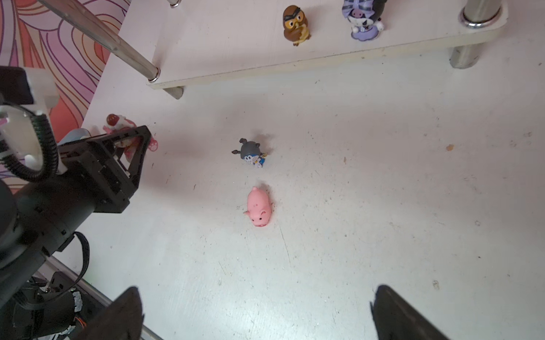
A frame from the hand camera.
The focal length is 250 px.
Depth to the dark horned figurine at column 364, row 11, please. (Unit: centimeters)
Estimated at 24.8 cm.
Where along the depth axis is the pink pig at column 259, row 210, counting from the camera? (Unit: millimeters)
It's roughly 337 mm from the lens.
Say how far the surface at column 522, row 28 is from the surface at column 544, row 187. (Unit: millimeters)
About 172 mm apart.
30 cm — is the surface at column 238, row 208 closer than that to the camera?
no
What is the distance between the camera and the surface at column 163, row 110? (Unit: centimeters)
Estimated at 50.7 cm.
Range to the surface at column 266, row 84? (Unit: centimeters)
About 41.8 cm from the camera.
